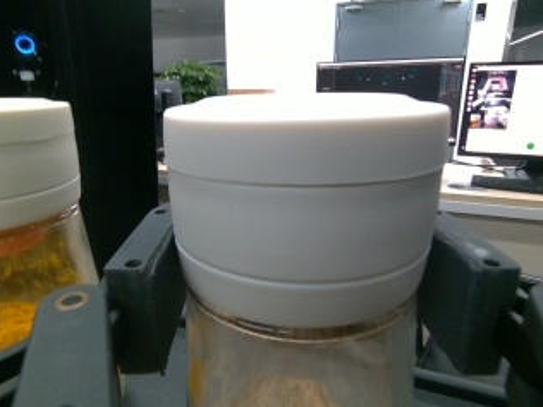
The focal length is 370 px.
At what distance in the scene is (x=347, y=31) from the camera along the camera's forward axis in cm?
315.3

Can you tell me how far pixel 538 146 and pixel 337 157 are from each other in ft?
5.633

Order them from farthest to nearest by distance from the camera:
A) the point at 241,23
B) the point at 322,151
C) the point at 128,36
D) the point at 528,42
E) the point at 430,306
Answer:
the point at 241,23 → the point at 528,42 → the point at 128,36 → the point at 430,306 → the point at 322,151

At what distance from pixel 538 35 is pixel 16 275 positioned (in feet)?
11.905

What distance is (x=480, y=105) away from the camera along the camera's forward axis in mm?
1493

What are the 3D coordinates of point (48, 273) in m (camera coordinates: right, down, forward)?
(-0.084, 0.027, 0.138)

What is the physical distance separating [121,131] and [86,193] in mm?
267

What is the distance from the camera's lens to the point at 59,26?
3.987 feet

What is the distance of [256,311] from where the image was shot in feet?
0.236

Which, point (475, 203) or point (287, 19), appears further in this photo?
point (287, 19)

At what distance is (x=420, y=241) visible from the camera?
0.075 metres

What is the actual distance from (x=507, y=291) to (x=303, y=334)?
0.042 metres

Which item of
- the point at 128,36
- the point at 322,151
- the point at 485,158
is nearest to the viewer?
the point at 322,151

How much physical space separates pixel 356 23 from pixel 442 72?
181.5 cm

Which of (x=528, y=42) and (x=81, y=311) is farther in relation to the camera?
(x=528, y=42)

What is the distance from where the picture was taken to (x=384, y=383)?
80mm

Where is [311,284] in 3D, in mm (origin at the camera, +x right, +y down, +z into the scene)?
(7, 15, 68)

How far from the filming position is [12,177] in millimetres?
114

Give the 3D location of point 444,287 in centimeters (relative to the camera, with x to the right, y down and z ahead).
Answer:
(3.9, 1.9, 8.5)

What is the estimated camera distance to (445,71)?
155.9cm

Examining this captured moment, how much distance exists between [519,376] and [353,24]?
11.384 feet

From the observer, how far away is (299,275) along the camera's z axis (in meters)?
0.068

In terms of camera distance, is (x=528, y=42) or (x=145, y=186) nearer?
(x=145, y=186)
